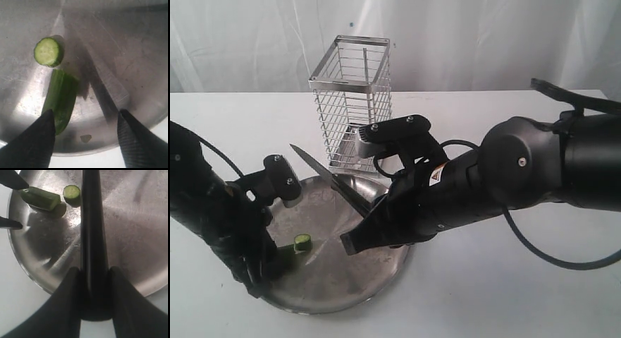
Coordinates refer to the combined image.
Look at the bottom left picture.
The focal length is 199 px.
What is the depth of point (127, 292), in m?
0.09
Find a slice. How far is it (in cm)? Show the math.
Location: (71, 191)
Edges: (72, 185), (72, 206)
Apparent size = 206 − 185 = 21 px
Actual size ≈ 2.8 cm
Depth = focal length × actual size ÷ apparent size = 199 × 2.8 ÷ 21 = 26.5 cm
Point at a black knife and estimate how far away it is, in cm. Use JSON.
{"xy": [90, 210], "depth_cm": 13.3}
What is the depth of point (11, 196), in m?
0.29
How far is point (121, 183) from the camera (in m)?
0.28
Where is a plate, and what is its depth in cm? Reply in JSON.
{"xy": [155, 230], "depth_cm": 24.6}
